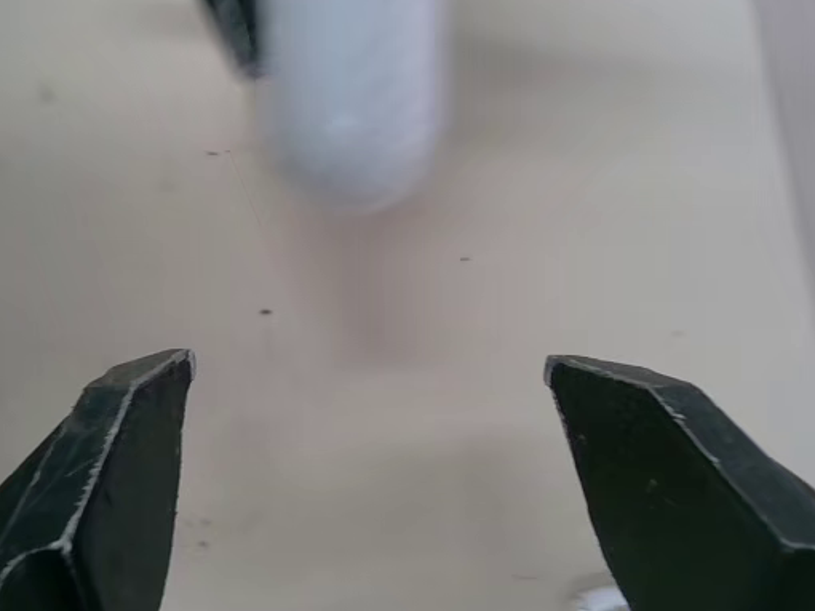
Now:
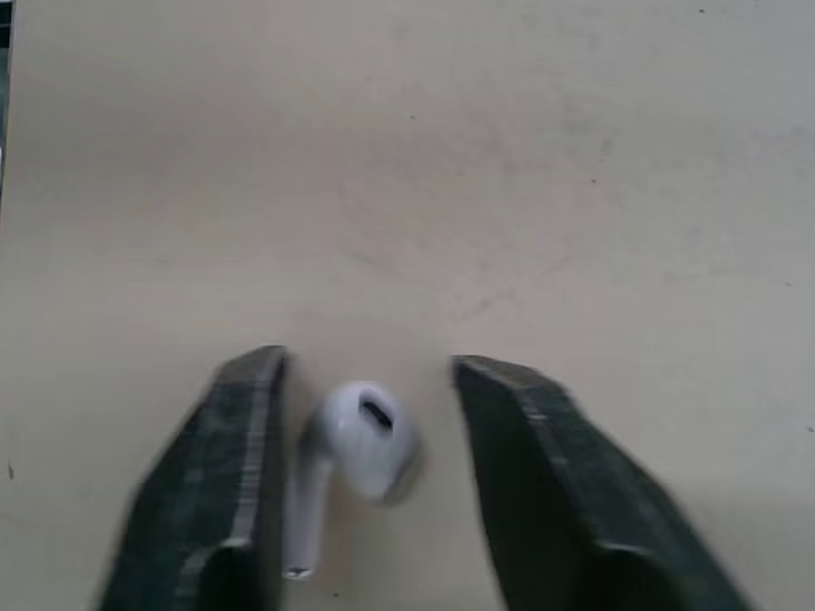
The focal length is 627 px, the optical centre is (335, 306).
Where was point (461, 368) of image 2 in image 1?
on the gripper
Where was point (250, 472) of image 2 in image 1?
on the gripper
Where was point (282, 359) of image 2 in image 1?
on the gripper
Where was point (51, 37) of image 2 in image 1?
out of view
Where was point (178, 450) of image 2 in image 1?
on the gripper
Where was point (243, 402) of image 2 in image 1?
on the gripper
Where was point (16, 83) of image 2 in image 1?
out of view
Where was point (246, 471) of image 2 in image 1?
on the gripper
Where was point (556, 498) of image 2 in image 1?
on the gripper
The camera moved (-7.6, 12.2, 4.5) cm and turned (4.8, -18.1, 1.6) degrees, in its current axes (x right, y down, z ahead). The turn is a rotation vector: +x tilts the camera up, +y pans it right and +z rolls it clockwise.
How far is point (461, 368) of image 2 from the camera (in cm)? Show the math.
In image 1: it moves with the camera, so can't triangulate
Depth ≈ 9.6 cm
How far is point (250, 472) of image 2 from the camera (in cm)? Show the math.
In image 1: it moves with the camera, so can't triangulate
Depth ≈ 6.5 cm
